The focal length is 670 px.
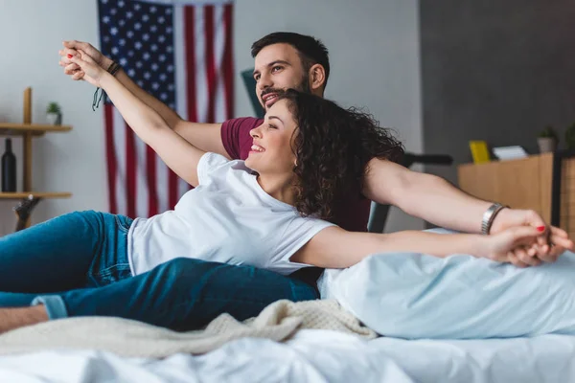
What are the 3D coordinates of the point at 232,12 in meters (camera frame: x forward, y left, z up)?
(4.92, 0.40, 1.30)

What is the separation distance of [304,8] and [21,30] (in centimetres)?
206

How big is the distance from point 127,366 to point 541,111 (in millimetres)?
4770

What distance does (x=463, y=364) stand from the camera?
110cm

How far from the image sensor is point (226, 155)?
234 centimetres

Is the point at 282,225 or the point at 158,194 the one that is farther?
the point at 158,194

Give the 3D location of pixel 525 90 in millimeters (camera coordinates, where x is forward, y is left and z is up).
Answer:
(5145, -1819, 772)

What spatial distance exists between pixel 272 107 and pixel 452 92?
3.96m

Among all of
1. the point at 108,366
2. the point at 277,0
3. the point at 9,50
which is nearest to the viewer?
the point at 108,366

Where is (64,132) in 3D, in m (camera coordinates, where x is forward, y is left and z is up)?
(4.46, 1.48, 0.39)

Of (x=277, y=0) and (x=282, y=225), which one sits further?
(x=277, y=0)

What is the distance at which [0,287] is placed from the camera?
54.8 inches

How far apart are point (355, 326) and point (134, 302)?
0.40 metres

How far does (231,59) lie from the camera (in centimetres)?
491

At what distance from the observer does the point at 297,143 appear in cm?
161

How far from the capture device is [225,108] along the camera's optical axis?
15.9ft

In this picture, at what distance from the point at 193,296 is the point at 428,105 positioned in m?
4.54

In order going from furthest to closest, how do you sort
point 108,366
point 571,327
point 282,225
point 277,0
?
point 277,0 → point 282,225 → point 571,327 → point 108,366

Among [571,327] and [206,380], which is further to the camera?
[571,327]

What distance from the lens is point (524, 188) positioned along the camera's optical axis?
14.6 ft

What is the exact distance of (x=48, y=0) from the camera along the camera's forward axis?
177 inches

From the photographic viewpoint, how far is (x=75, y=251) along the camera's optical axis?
150cm

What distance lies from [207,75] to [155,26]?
488 millimetres
